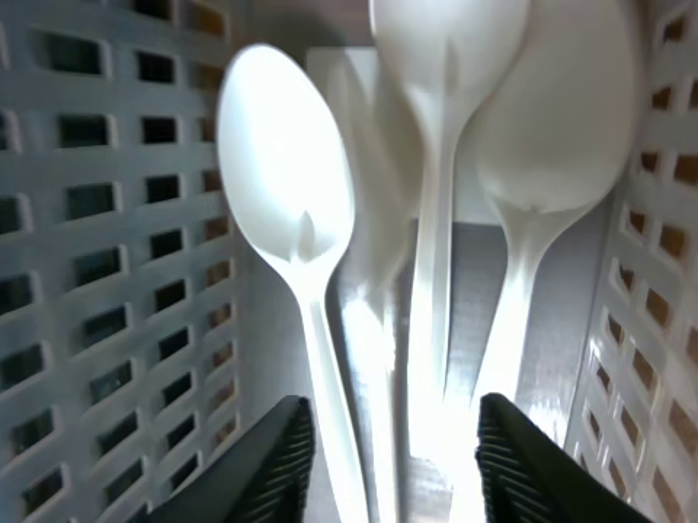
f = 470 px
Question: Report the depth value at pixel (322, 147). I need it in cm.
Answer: It's 12.2 cm away.

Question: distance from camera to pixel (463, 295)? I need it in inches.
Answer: Approximately 5.3 in.

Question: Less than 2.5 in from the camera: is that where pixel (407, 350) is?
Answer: No

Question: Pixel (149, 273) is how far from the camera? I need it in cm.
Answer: That's 11.5 cm.

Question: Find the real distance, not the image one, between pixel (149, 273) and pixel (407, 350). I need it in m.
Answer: About 0.075 m, straight-line.

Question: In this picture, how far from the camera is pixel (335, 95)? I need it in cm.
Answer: Somewhere near 12.8 cm.

